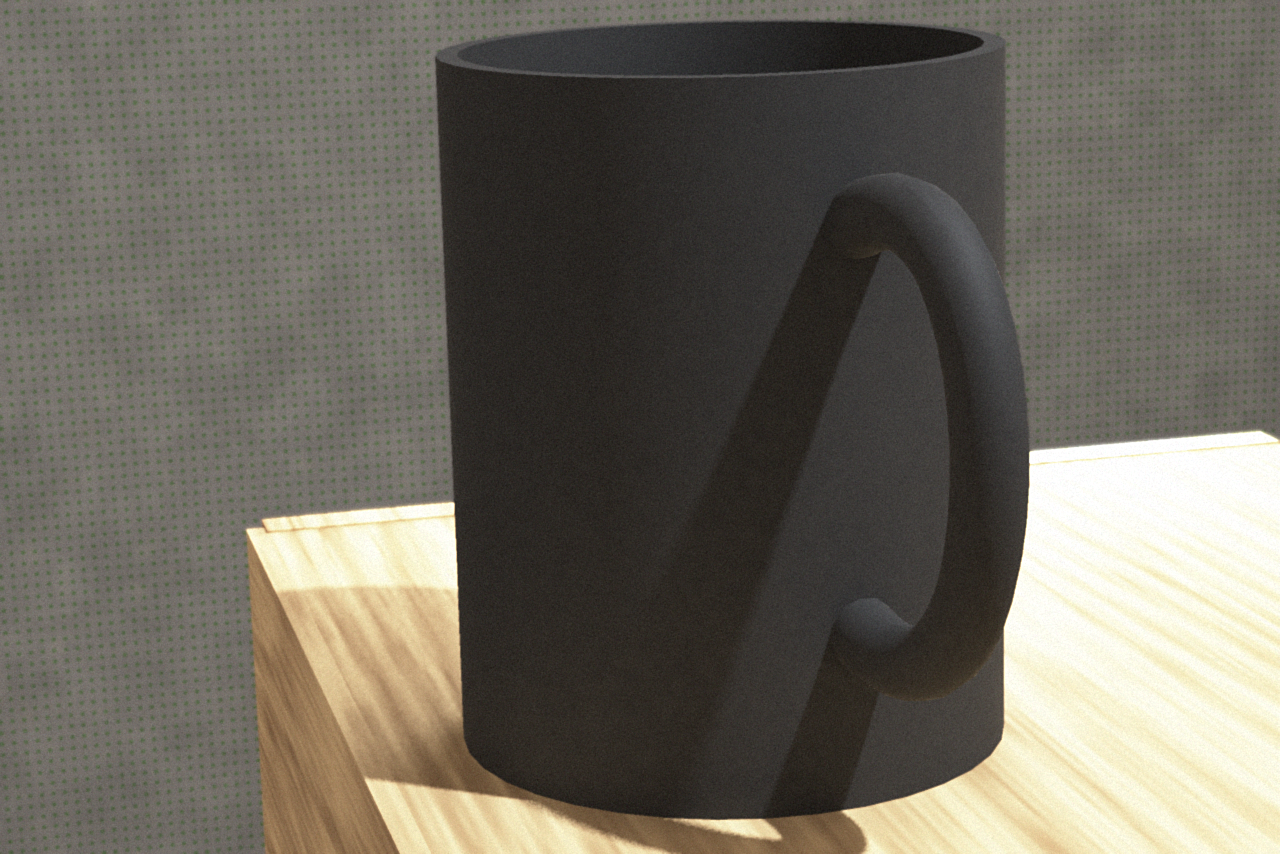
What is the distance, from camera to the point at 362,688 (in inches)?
17.86

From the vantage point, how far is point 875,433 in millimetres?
386

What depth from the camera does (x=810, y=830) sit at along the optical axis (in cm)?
38.9

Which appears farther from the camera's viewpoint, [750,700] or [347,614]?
[347,614]

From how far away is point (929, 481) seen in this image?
1.290ft

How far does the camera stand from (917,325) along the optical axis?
387mm

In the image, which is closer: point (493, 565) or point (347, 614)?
point (493, 565)

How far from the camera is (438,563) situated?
52.3 cm

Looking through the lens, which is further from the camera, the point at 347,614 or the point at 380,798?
the point at 347,614

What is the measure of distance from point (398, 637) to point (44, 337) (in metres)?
2.436

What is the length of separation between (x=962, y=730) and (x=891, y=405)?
0.168 ft

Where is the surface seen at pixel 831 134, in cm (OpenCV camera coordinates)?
(2.5, -3.8, 37.5)

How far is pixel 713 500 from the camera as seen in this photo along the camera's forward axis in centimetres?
38.3

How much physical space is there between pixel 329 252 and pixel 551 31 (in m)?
2.485

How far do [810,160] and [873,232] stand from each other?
1.5 cm

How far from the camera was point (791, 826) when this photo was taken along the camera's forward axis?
0.391m

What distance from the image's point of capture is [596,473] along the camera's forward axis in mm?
387

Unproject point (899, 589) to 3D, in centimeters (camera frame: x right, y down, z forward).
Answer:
(3.5, 2.2, 39.3)

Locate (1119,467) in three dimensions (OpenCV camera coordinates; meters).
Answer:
(0.096, 0.008, 0.579)

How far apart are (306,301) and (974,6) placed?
758 millimetres

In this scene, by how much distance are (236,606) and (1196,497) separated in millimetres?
2464
